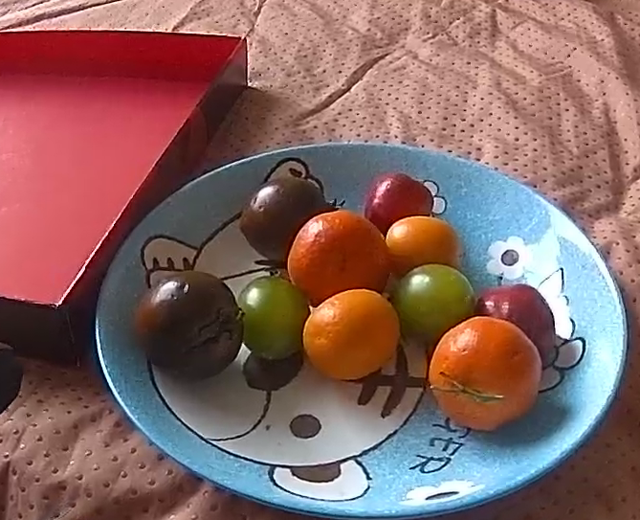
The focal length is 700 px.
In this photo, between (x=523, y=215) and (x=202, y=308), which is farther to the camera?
(x=523, y=215)

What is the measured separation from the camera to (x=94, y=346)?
0.272 metres

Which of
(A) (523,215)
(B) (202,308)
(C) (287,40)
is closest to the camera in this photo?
(B) (202,308)

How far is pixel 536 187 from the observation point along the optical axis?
1.112 feet

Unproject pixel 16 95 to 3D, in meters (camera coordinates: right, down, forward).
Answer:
(-0.196, -0.114, 0.436)

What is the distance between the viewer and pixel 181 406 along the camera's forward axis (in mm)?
250

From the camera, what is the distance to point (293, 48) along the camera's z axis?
1.510ft

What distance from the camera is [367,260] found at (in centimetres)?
27.9

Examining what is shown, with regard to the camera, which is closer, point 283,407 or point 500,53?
point 283,407

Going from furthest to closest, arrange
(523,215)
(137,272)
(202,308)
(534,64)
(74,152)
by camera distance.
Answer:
(534,64) → (74,152) → (523,215) → (137,272) → (202,308)

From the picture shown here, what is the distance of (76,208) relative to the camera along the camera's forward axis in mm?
347

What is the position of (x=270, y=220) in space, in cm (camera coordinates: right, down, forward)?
(-2.1, -1.7, 30.4)

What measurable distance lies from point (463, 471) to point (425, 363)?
5.4cm

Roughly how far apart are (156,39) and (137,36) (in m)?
0.014

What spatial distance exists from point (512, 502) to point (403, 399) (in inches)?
2.35

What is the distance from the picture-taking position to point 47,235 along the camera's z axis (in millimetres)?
332

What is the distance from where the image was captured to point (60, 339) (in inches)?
10.13

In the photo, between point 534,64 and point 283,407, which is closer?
point 283,407

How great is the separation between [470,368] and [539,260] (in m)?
0.093

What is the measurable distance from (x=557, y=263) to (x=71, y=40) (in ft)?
1.098

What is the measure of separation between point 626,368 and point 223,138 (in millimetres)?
238

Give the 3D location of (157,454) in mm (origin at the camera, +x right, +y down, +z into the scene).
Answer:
(-55, 66, 234)

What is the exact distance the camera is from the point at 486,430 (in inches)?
9.43
